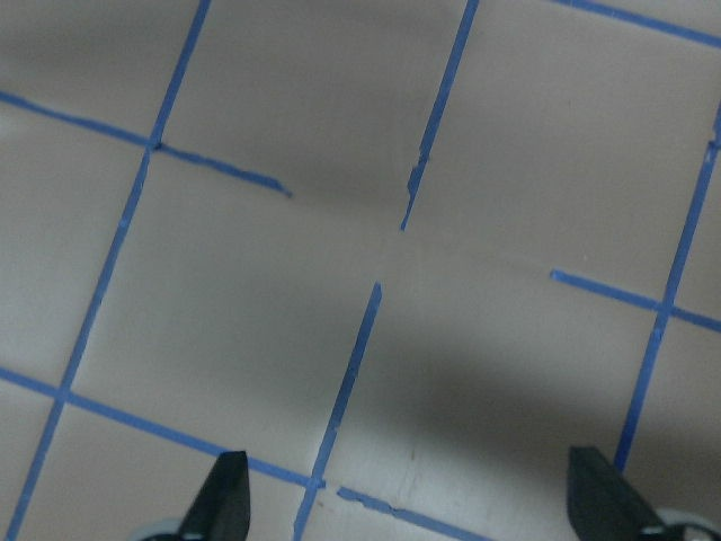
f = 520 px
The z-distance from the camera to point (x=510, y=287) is 45.3 centimeters.
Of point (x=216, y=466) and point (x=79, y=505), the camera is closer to point (x=216, y=466).
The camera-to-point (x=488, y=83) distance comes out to 45.9 centimeters.
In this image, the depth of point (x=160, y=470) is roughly 45.1 centimeters.
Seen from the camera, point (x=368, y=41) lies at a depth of 46.0 centimeters.
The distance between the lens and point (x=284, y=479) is 45.0 centimeters.
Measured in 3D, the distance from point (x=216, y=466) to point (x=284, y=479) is 34.2 centimeters.
